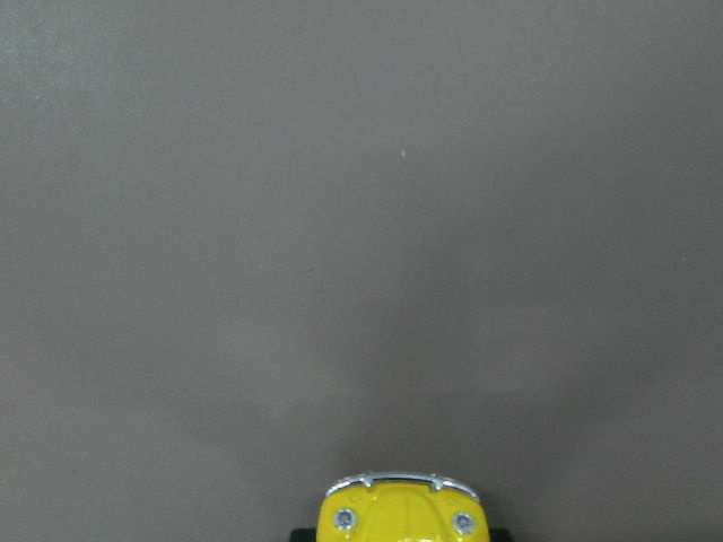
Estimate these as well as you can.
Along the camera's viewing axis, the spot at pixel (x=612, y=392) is 17.6 centimeters out.
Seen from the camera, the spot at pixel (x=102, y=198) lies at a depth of 17.1 centimeters.
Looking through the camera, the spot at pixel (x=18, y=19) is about 17.1 centimeters away.
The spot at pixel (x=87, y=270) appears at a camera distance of 17.0 centimeters.
